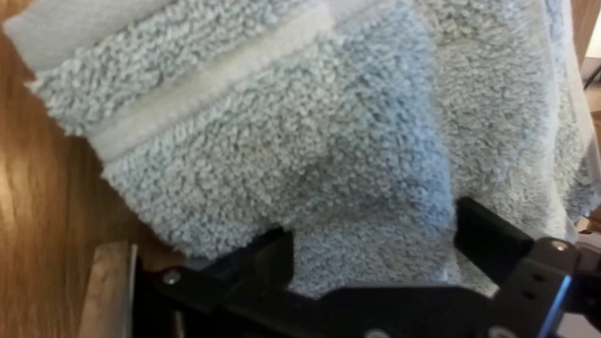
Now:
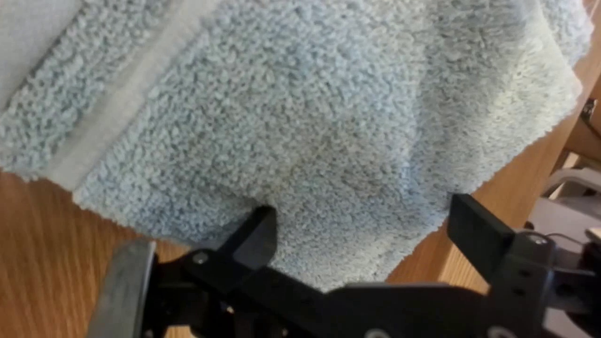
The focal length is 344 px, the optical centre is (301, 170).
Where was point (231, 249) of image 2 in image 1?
on the gripper
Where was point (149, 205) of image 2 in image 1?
moved
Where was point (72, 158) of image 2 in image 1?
moved
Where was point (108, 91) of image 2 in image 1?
moved
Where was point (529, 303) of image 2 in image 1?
on the gripper
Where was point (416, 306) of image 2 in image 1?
on the gripper
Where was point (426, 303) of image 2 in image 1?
on the gripper
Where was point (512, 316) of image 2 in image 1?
on the gripper
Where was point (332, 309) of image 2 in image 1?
on the gripper
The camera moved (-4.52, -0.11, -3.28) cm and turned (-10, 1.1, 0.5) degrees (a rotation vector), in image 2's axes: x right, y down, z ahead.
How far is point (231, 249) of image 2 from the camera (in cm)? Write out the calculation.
Match in image 1: it moves with the camera, so can't triangulate
Depth by eye ≈ 11.2 cm
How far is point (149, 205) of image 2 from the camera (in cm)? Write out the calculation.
Match in image 1: it moved, so can't triangulate
Depth by eye ≈ 12.3 cm
